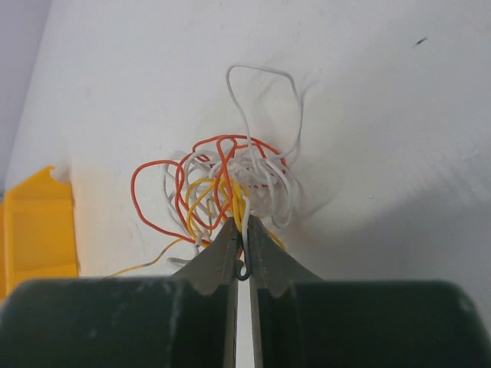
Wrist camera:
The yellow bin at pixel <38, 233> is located 35.7 centimeters from the end effector's fingertips.
